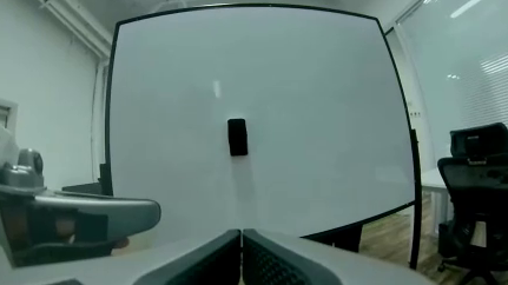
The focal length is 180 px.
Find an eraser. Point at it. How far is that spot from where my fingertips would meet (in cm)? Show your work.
Where the fingertips would meet: pixel (227, 225), depth: about 10.7 cm
Eraser: pixel (236, 137), depth: about 50.4 cm
Forward = object depth - fingertip depth = 50.4 - 10.7 = 39.7 cm
Right of the fingertips: about 0.1 cm
Down from the fingertips: about -6.6 cm
Total distance = sqrt(forward^2 + right^2 + down^2) = sqrt(39.7^2 + 0.1^2 + (-6.6)^2) = 40.2 cm
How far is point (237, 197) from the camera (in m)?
0.52
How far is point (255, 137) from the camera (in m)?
0.54
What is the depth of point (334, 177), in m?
0.54
